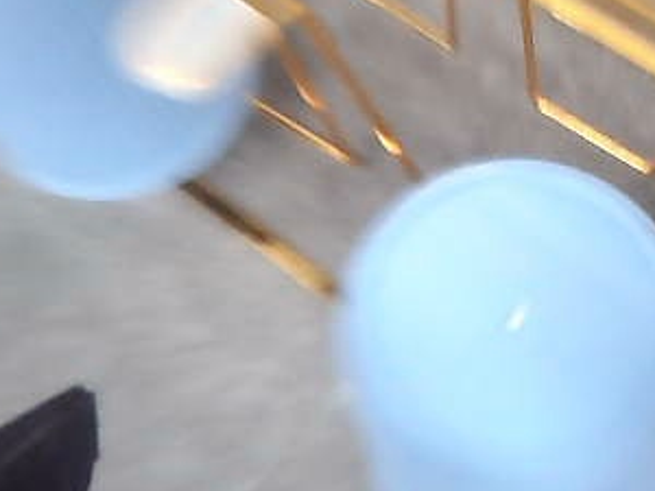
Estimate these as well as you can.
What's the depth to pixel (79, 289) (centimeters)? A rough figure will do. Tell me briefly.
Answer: The distance from the camera to pixel (79, 289) is 33 centimeters.
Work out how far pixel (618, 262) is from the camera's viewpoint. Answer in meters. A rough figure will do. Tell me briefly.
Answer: Pixel (618, 262) lies at roughly 0.16 meters from the camera.
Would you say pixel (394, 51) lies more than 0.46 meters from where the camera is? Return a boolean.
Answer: false
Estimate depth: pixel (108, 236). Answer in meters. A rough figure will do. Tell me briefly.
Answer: Pixel (108, 236) sits 0.34 meters from the camera.
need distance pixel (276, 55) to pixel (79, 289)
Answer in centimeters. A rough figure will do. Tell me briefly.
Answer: Pixel (276, 55) and pixel (79, 289) are 10 centimeters apart.
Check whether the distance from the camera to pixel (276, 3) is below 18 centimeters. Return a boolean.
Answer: false
